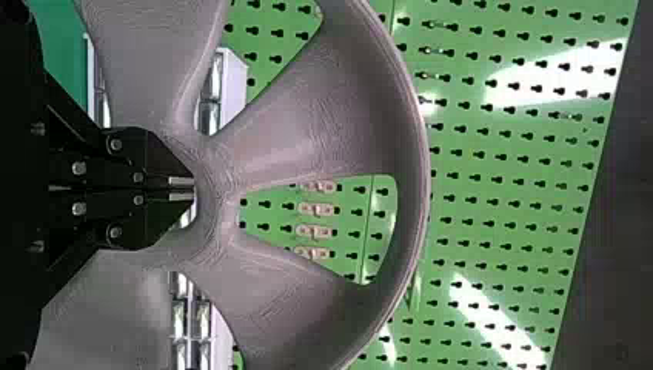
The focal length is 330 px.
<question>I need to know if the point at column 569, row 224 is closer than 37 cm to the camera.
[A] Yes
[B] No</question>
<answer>B</answer>
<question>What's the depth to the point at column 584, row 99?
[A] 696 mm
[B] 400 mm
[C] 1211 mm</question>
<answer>A</answer>
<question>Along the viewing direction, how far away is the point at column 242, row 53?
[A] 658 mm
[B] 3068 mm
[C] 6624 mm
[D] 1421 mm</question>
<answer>A</answer>
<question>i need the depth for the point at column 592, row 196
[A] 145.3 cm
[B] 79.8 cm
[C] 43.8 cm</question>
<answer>B</answer>
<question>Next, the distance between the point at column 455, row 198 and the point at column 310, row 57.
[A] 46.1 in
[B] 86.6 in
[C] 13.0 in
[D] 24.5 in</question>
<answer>D</answer>
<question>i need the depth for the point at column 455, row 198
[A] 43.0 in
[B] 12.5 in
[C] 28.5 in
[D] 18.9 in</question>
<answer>C</answer>
